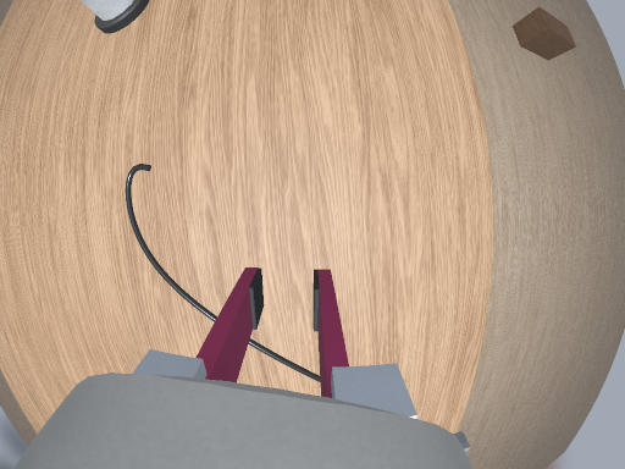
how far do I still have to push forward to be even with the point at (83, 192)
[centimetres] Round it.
11
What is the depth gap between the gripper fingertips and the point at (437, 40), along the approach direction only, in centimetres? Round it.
17
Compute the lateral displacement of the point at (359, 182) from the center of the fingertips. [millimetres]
right 61
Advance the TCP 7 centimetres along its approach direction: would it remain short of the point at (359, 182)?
yes
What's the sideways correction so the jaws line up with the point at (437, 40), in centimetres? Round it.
right 17
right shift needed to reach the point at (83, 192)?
no
